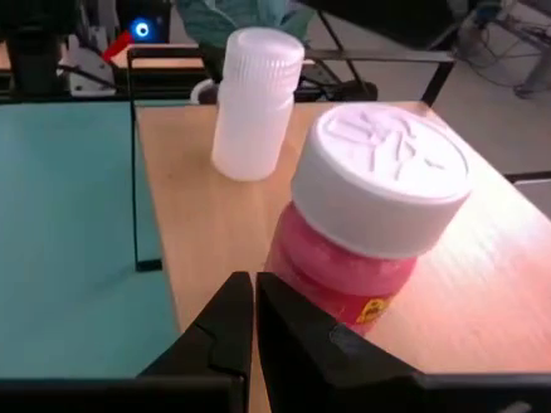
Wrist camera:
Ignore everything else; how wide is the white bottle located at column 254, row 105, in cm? 3.2
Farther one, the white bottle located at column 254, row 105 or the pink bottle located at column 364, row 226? white bottle
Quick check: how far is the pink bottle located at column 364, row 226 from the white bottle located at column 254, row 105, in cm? 8.6
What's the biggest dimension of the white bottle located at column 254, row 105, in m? 0.066
